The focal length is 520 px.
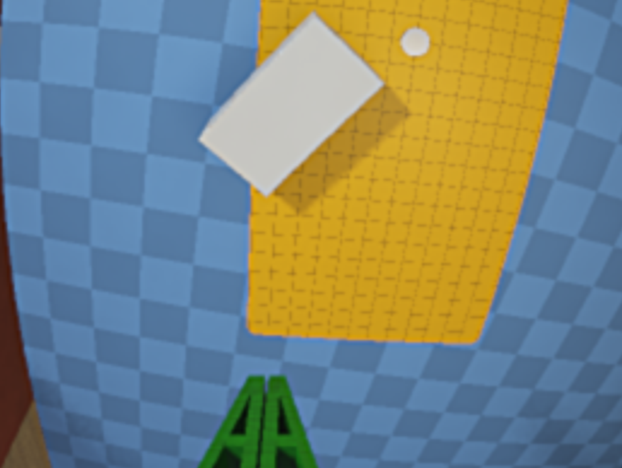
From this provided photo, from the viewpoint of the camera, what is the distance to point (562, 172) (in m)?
0.46

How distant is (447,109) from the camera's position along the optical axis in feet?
1.42

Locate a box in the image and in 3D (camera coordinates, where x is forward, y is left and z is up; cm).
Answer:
(290, 104), at (37.7, 1.5, 9.6)

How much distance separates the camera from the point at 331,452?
0.66 metres

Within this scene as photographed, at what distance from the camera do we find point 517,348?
57.2 cm

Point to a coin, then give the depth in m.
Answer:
(415,42), 0.402 m

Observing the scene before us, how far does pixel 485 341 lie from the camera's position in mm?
565

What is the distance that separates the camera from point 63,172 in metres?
0.46

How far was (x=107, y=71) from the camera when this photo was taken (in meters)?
0.41

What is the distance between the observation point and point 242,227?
0.49 meters
